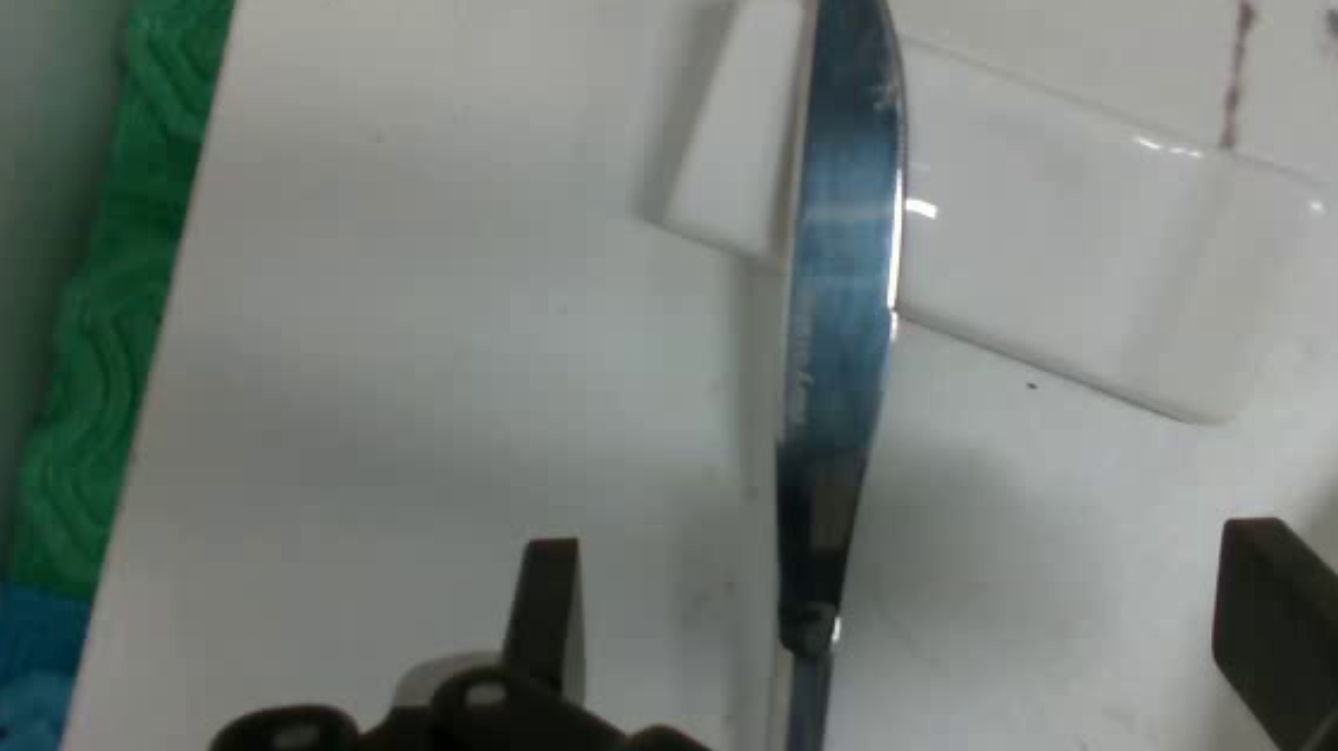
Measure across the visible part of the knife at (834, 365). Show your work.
Physical size: about 1.7 cm
Edges: (785, 363), (885, 369)
Apparent size = sqrt((885 - 785)^2 + (369 - 363)^2) = 100 px
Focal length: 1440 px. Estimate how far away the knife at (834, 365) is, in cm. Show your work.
Distance from the camera = focal length * physical size / apparent size = 1440 * 1.7 / 100 = 24.5 cm
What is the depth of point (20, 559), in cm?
50.7
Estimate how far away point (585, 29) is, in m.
0.26
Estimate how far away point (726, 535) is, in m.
0.26
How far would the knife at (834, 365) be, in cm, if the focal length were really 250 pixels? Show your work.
Distance from the camera = focal length * physical size / apparent size = 250 * 1.7 / 100 = 4.2 cm
